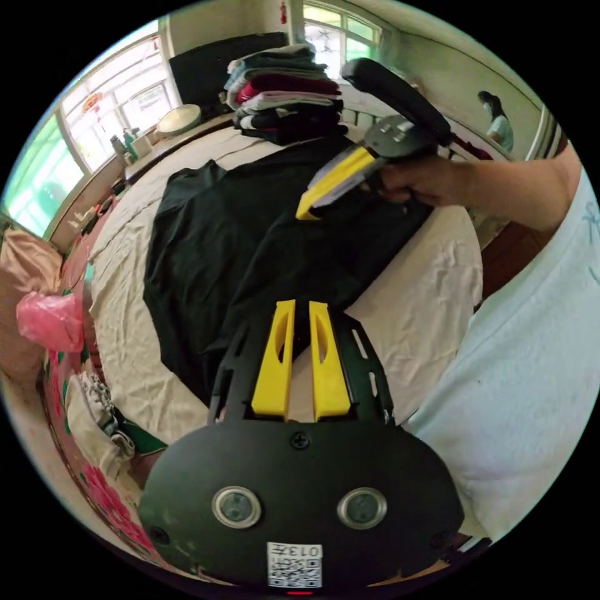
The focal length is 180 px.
<question>What's the camera depth reading for pixel 207,201? (in centimetres) Just the number.</question>
<answer>30.1</answer>
<question>Pixel 334,385: more than 5 centimetres from the lens or not?</question>
<answer>yes</answer>
<question>What is the direct line distance between pixel 426,289 and pixel 364,249? (in centimetres) Just the number.</question>
<answer>11.5</answer>
<question>Judging from the image, how far is pixel 207,201 from pixel 357,263? (in centimetres) Just the number.</question>
<answer>32.8</answer>
<question>What is the true 3D distance from pixel 334,385 to pixel 403,272? (in centimetres) Just the number.</question>
<answer>23.6</answer>
<question>From this vantage point, how far off is pixel 357,263? (in centimetres) Just the number.</question>
<answer>23.2</answer>
<question>How far is pixel 207,239 from me, looking through this camera? (in centimetres) Just the number.</question>
<answer>26.0</answer>
<question>Work out how far pixel 403,272 is from the camera's viewpoint. (in centimetres) Just the number.</question>
<answer>23.9</answer>
